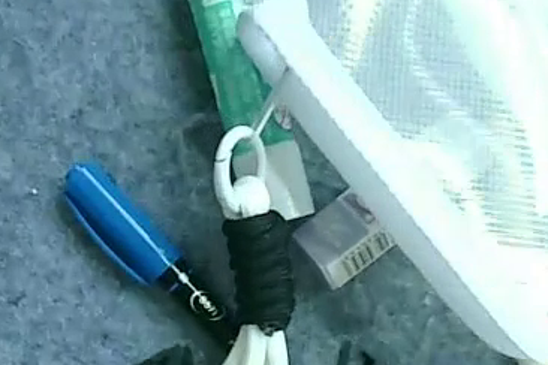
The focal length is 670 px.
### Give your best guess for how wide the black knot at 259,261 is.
1.5 centimeters.

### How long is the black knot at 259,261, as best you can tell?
3.1 centimeters.

